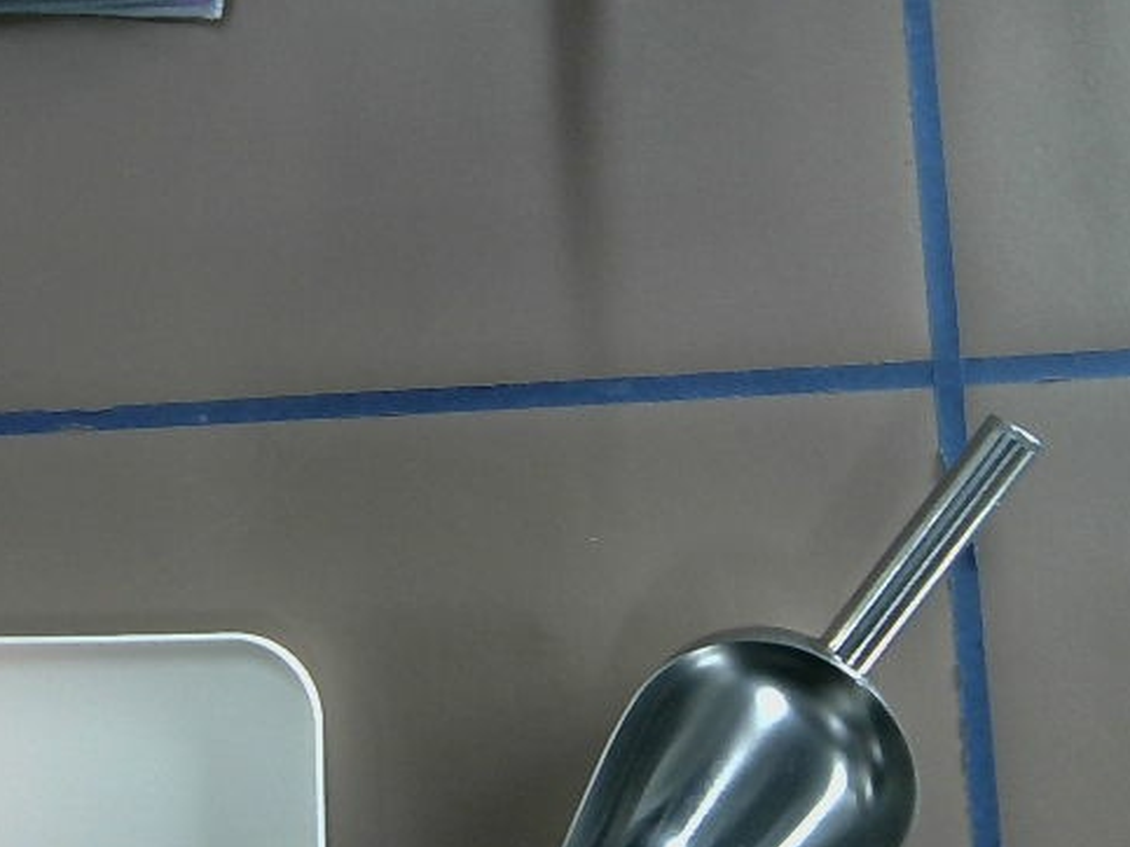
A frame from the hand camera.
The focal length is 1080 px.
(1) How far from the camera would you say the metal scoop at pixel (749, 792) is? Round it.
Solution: 37 centimeters
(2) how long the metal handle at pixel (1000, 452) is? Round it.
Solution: 9 centimeters
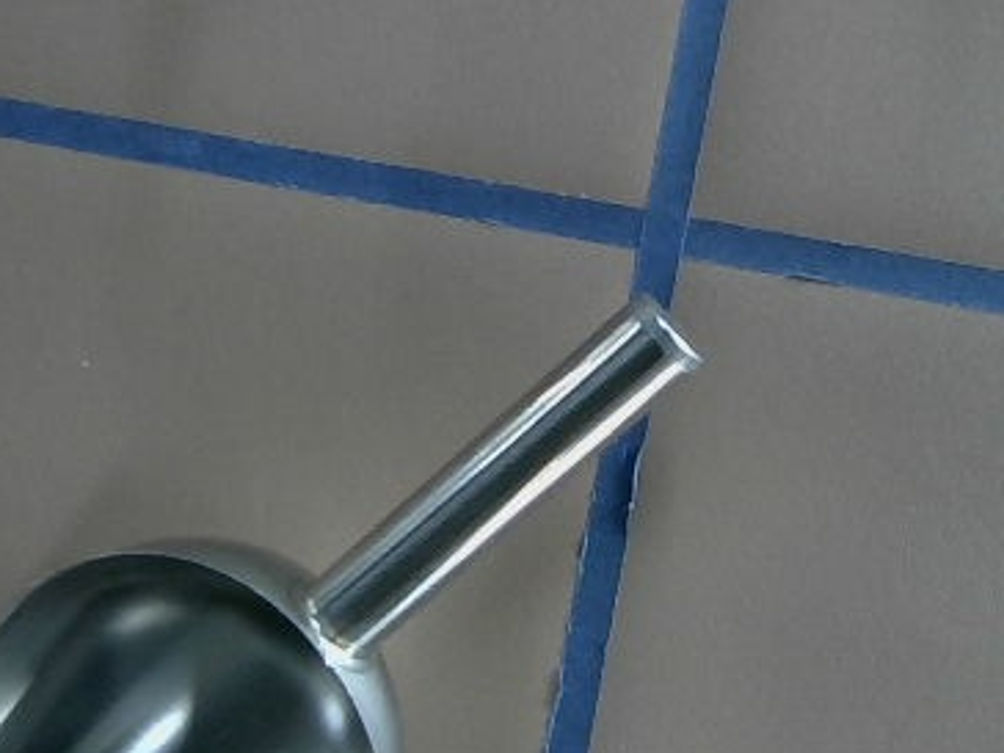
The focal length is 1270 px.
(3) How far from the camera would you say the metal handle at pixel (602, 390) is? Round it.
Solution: 25 centimeters
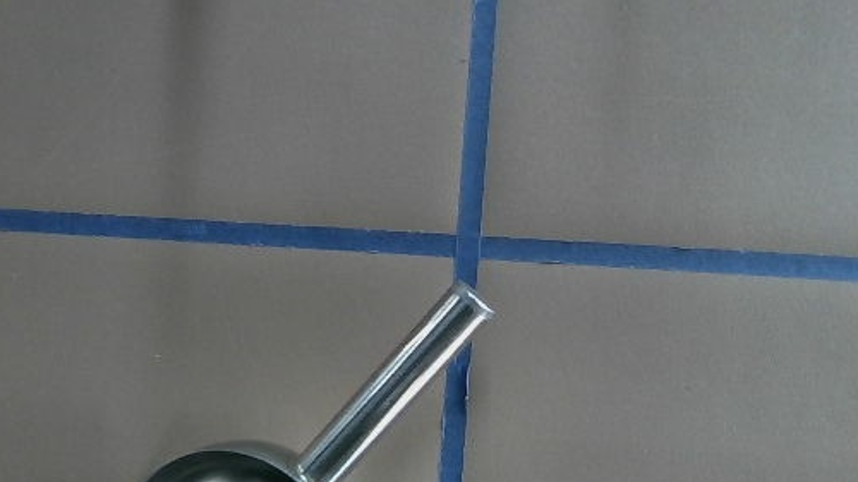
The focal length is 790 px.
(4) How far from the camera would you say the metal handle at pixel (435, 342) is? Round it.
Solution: 29 centimeters
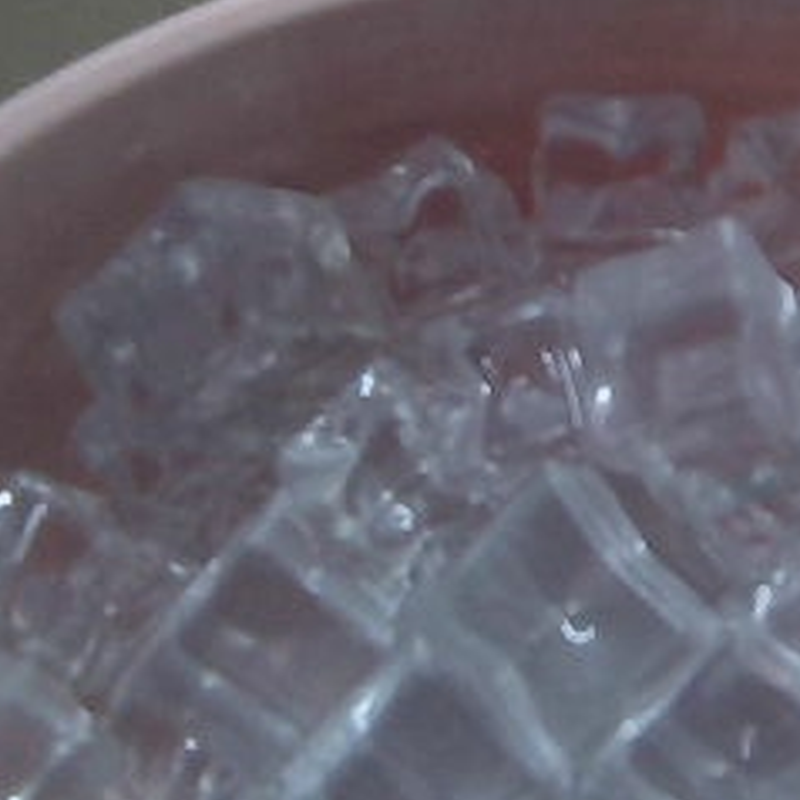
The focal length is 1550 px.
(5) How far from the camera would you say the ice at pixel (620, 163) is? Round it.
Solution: 17 centimeters
